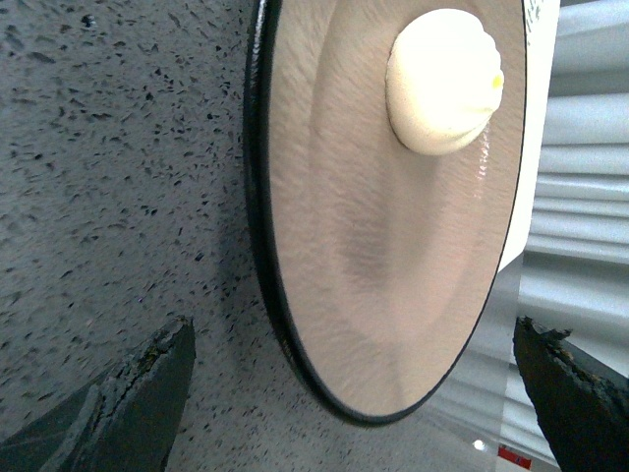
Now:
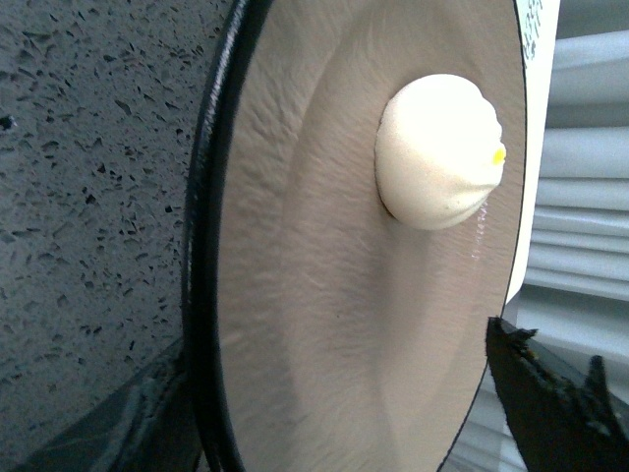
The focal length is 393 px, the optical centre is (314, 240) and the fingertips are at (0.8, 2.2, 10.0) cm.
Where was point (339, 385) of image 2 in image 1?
[354, 286]
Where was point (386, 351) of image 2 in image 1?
[395, 269]
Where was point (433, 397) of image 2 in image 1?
[438, 318]
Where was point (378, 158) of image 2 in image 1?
[389, 86]
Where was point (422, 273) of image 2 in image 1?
[428, 206]
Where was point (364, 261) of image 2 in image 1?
[375, 179]
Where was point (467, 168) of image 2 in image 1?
[467, 92]
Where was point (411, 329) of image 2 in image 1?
[417, 254]
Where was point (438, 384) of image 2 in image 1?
[443, 307]
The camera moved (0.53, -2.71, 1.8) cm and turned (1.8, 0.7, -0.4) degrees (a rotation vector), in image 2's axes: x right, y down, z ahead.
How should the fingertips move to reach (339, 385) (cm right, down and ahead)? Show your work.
In image 1: (354, 286)
Lens distortion: small
Without the rotation = (354, 286) rotated by (-1.8, -0.7, 0.4) degrees = (349, 299)
Parallax in y = 299 - 385 = -86 px
Pixels from centre = 299 - 240 = 59 px
Depth = (focal length * move down - pixels from centre * move ahead) / parallax = (393 * (-2.71) - 59 * 1.8) / (-86) = (-1065.03 - 106.2) / (-86) = -1171.23 / (-86) = 13.6 cm
Right of the camera = (x - centre x) * depth / focal length = (339 - 314) * 13.6 / 393 = 0.9 cm
Down from the camera = (y - centre y) * depth / focal length = (385 - 240) * 13.6 / 393 = 5.0 cm
Offset = (right, down, depth) - fingertips = (0.9, 5.0, 13.6) - (0.8, 2.2, 10.0) = (0.1, 2.8, 3.6) cm
Would the fingertips close on that exact spot? no
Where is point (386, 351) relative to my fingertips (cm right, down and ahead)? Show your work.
In image 1: (395, 269)
Lens distortion: small
Without the rotation = (395, 269) rotated by (-1.8, -0.7, 0.4) degrees = (390, 282)
Parallax in y = 282 - 351 = -69 px
Pixels from centre = 282 - 240 = 42 px
Depth = (focal length * move down - pixels from centre * move ahead) / parallax = (393 * (-2.71) - 42 * 1.8) / (-69) = (-1065.03 - 75.6) / (-69) = -1140.63 / (-69) = 16.5 cm
Right of the camera = (x - centre x) * depth / focal length = (386 - 314) * 16.5 / 393 = 3.0 cm
Down from the camera = (y - centre y) * depth / focal length = (351 - 240) * 16.5 / 393 = 4.7 cm
Offset = (right, down, depth) - fingertips = (3.0, 4.7, 16.5) - (0.8, 2.2, 10.0) = (2.2, 2.5, 6.5) cm
Would the fingertips close on that exact spot? no
